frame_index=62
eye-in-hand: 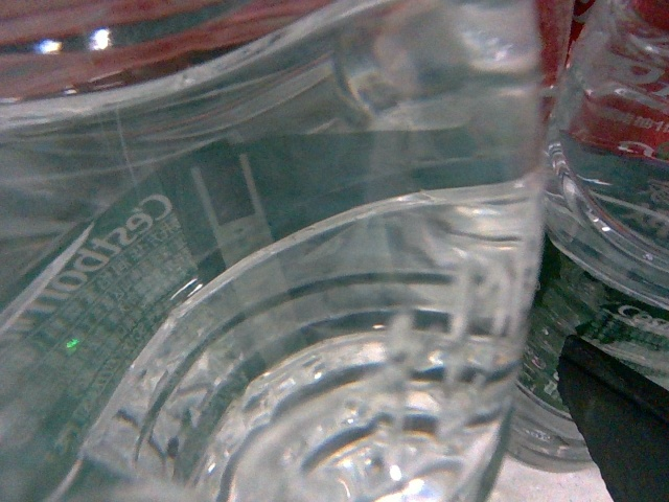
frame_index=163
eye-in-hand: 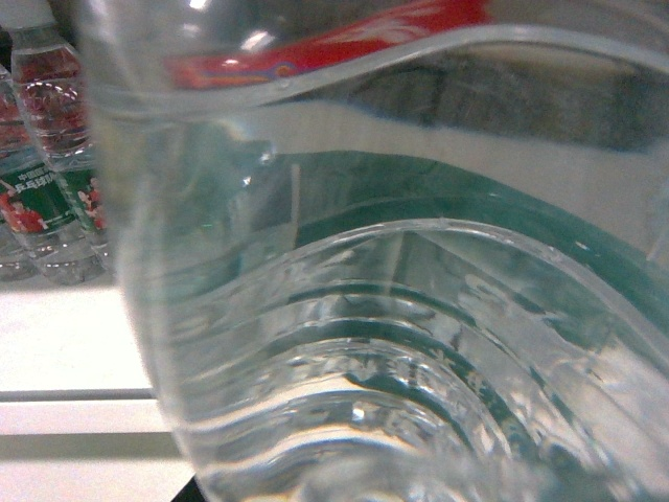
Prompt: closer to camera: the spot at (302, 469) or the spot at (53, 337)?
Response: spot at (302, 469)

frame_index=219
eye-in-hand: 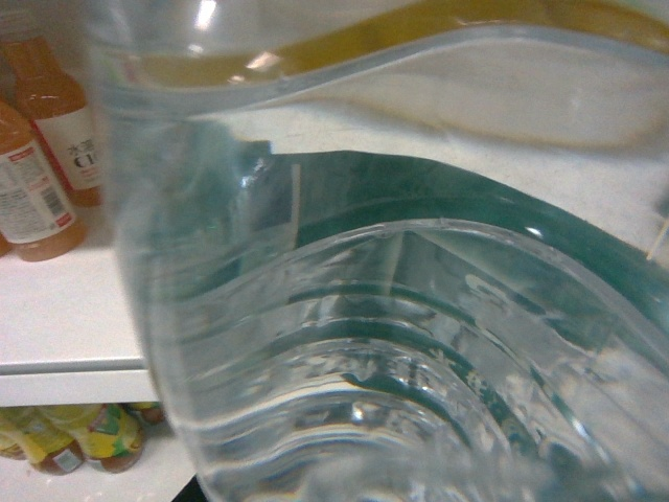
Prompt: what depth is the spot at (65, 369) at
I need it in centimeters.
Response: 31.4

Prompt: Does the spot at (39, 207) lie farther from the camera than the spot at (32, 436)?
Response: no

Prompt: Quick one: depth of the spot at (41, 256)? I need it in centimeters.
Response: 39.9

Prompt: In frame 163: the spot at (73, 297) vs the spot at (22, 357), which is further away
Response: spot at (73, 297)

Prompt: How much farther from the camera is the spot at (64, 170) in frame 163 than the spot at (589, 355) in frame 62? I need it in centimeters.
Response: 22.9

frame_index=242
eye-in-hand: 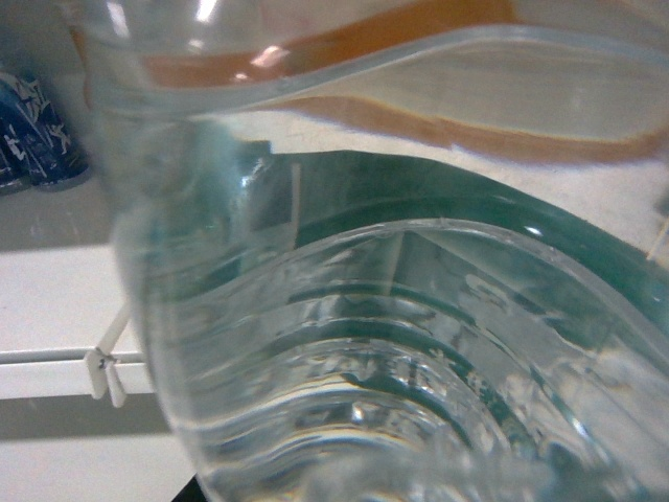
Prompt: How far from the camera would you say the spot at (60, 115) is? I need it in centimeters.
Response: 50.8

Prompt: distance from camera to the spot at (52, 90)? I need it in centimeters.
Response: 48.7

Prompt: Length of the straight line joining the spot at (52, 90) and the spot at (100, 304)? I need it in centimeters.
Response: 32.3

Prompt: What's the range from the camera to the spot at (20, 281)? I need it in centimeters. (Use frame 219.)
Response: 39.0

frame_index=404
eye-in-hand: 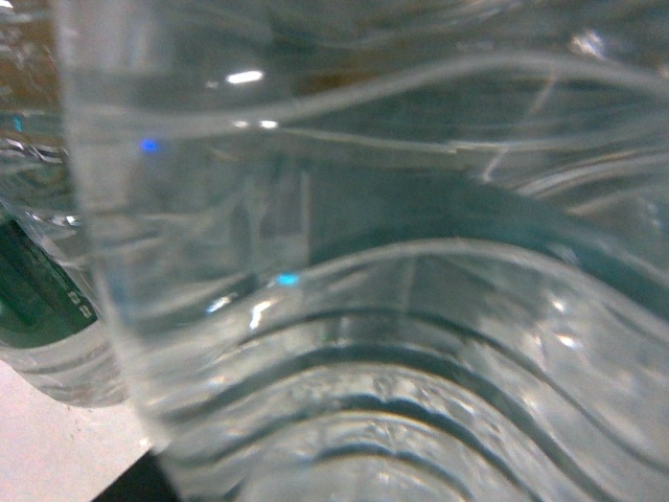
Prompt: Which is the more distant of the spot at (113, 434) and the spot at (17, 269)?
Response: spot at (113, 434)

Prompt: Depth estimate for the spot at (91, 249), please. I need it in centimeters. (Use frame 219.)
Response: 42.2

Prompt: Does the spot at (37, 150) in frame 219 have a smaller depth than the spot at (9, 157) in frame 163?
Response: no

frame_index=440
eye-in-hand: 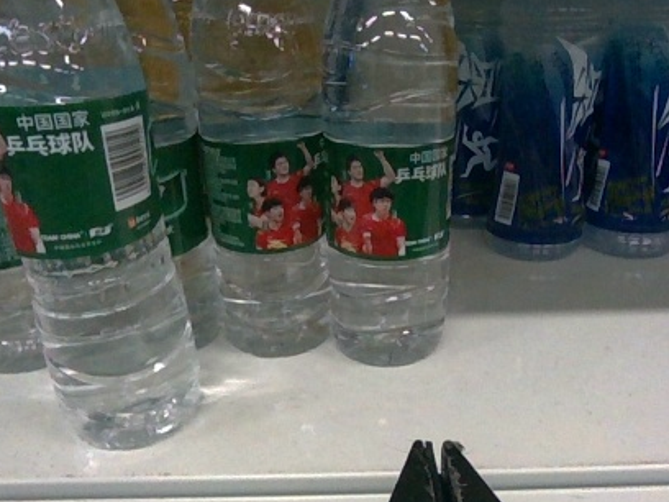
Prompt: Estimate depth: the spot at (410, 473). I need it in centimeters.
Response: 8.7

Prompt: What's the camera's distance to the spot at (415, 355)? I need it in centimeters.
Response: 34.0

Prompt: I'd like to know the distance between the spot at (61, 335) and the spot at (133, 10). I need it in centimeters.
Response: 14.1

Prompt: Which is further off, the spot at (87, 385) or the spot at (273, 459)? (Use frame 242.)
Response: spot at (87, 385)

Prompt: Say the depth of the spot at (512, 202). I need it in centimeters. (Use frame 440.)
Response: 44.8

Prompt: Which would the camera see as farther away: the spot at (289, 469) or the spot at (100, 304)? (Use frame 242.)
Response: spot at (100, 304)

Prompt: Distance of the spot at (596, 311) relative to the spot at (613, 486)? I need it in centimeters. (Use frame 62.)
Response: 3.5

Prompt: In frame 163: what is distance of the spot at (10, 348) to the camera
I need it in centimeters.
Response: 33.8

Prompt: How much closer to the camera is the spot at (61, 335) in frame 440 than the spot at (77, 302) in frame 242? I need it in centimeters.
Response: 7.1

